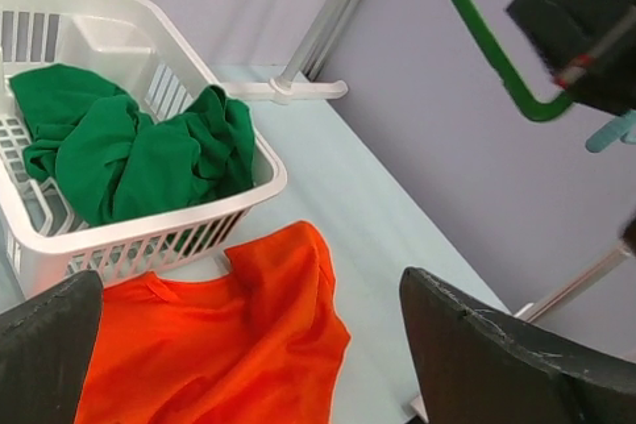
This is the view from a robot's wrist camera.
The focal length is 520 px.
Query: how far left or right do the fingers have to go to be in line with the orange t-shirt seen at (208,386)
Report lengths in meters. Return JSON. Use signs: + is right.
Result: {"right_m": -0.043}
Query: Along the viewing direction, how far away is the orange t-shirt seen at (208,386)? Report lengths in meters. Return JSON.
Result: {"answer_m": 0.496}
